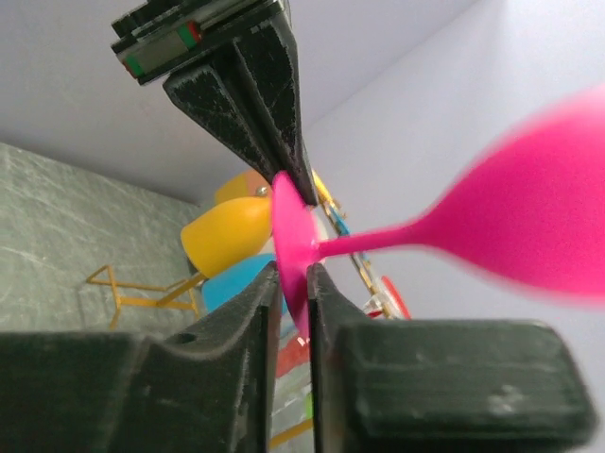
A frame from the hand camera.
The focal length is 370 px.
The spot at pixel (253, 34) is how far from the camera, in inches? Answer in JSON.
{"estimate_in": 5.2}

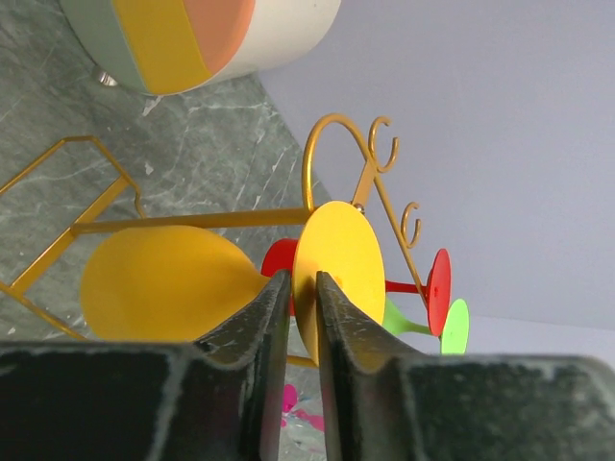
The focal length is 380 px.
The spot at pixel (229, 168) is how far from the camera, in inches? Answer in JSON.
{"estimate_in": 22.8}

